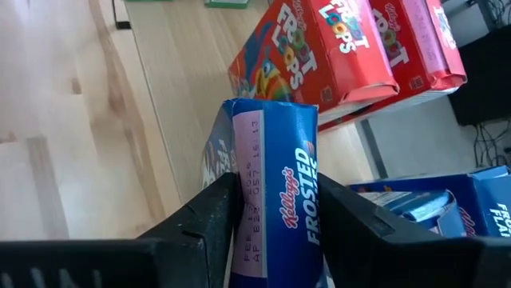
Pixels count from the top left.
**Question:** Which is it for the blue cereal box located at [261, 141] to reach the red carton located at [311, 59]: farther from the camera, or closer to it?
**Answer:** Farther

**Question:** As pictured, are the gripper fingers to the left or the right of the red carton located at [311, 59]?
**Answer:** Left

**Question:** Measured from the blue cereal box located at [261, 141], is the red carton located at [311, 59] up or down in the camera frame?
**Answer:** Up

